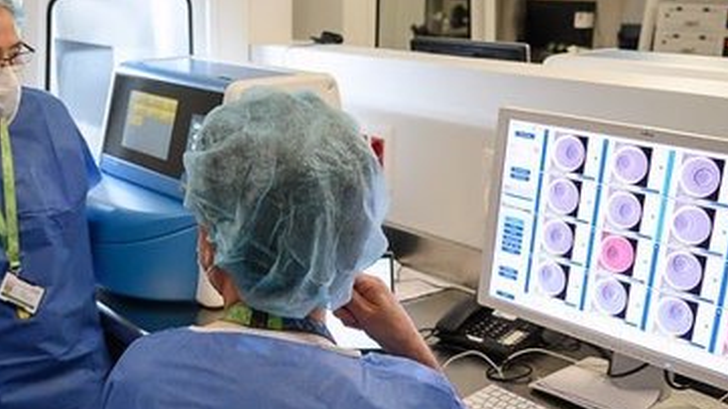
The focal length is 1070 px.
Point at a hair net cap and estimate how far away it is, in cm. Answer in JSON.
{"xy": [287, 200], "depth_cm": 128.7}
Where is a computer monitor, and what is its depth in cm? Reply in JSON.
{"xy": [664, 250], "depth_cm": 162.7}
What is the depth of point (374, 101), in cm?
249.7
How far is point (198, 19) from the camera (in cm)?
278.9
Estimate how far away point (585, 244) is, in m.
1.73
